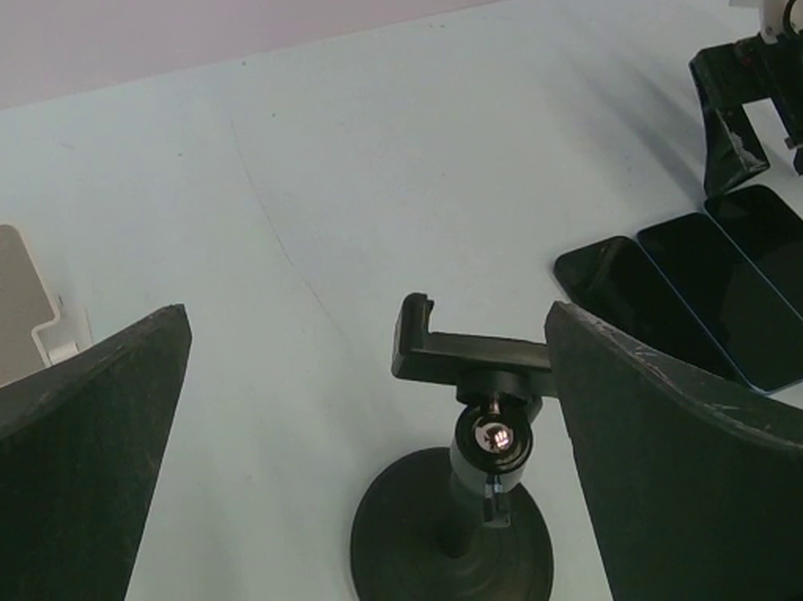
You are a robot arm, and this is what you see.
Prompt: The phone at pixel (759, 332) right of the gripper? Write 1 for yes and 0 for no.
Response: 1

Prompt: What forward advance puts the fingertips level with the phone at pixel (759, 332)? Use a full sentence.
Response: The phone at pixel (759, 332) lies ahead of the gripper tips, along the gripper axis, by 5.3 in.

